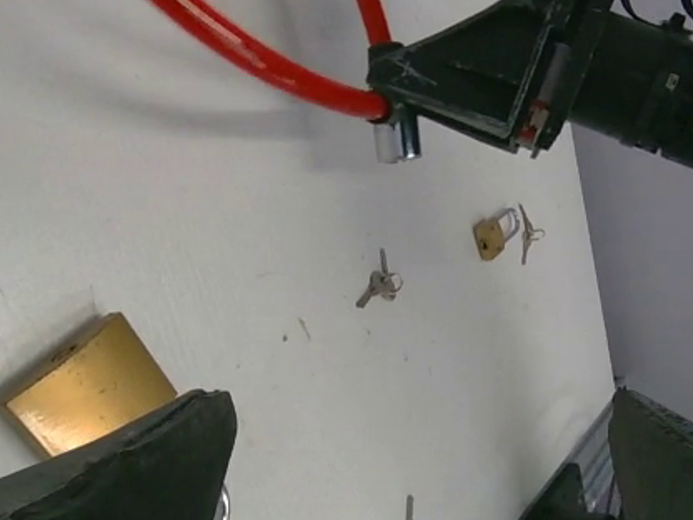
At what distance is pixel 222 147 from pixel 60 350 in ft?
0.429

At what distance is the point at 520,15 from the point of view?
0.323m

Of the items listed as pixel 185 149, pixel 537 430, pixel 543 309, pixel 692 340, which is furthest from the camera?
pixel 692 340

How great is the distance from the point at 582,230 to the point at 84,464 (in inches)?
27.61

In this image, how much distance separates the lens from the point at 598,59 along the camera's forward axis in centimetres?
31.4

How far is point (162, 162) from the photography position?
1.036 feet

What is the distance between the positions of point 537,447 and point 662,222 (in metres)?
0.328

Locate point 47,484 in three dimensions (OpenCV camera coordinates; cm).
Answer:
(-4.1, 3.1, 9.1)

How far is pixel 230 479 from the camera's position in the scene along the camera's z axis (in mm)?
318

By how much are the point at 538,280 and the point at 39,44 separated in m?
0.469

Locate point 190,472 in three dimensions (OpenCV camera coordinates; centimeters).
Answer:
(-3.0, 4.1, 12.6)

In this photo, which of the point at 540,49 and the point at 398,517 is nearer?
the point at 540,49

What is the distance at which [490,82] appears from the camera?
1.080 ft

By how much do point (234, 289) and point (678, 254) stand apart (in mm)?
590

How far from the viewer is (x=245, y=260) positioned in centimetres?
34.5

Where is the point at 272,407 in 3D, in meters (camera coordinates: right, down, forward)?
(-0.039, 0.078, 0.345)

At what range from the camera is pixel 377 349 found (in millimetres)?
419

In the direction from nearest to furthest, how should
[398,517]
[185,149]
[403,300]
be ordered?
[185,149] < [398,517] < [403,300]

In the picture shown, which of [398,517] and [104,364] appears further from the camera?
[398,517]

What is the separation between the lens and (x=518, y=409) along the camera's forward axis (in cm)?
55.8

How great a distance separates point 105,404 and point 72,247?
0.214 feet

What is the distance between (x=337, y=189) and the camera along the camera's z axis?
0.409 meters

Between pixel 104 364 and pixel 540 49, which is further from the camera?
pixel 540 49
